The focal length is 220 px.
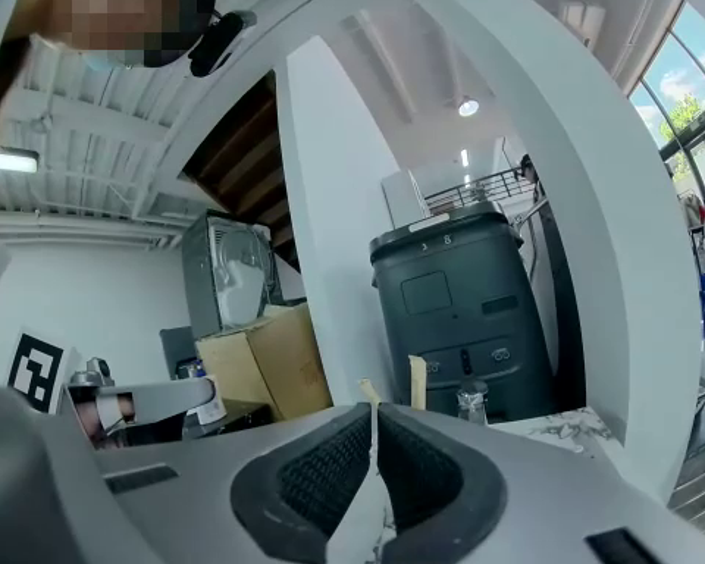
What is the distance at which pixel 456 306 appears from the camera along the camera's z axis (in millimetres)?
657

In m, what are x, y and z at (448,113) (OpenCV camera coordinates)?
(2.286, -4.231, 4.514)

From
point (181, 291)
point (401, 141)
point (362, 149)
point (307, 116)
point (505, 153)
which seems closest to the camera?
point (307, 116)

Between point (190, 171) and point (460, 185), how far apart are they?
5.304 metres

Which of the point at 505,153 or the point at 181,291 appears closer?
the point at 181,291

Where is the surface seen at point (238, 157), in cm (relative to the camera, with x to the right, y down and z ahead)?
(-106.7, -115.5, 183.8)

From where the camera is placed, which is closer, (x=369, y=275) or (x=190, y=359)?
(x=369, y=275)

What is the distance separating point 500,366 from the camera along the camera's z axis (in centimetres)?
58.2

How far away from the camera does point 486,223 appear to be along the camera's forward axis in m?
0.633

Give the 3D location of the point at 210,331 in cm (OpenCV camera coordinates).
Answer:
(-96.9, 32.1, 136.9)

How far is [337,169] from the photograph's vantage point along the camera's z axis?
1.187 m

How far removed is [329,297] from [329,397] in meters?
0.417

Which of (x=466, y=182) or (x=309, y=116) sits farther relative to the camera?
(x=466, y=182)

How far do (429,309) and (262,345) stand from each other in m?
0.565

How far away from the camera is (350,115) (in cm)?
174.4

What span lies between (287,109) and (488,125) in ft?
18.523

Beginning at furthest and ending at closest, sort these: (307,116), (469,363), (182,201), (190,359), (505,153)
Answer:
1. (505,153)
2. (190,359)
3. (182,201)
4. (307,116)
5. (469,363)

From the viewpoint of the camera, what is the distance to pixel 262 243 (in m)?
1.737

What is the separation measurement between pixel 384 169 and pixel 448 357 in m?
2.162

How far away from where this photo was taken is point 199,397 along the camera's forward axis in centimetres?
17.6

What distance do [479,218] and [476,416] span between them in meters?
0.576

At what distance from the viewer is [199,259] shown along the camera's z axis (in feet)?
4.737

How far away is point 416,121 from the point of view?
489.9 centimetres
